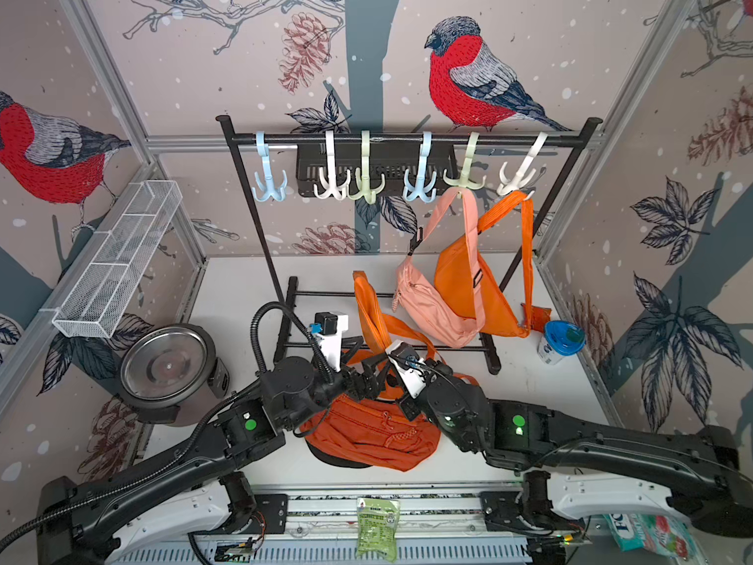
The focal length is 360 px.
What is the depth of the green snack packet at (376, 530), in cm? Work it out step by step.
Endpoints: (356, 529), (396, 530)
True span ≈ 8.0 cm
Apparent span = √((396 − 356)² + (530 − 529)²) = 40 px
Depth = focal length × true span / apparent span = 360 × 8.0 / 40 = 72.0 cm
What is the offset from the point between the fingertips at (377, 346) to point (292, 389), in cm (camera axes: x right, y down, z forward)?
-12.5, 2.7, -17.5
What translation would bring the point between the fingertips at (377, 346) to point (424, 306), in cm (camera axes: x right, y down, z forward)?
14.3, -5.7, 28.7
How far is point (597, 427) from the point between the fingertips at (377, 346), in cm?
33.8
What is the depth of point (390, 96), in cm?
89.6
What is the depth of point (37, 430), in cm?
63.9
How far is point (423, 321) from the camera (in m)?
0.94
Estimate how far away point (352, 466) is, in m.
0.80
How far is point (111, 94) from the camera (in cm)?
83.7
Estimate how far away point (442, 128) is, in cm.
95.5
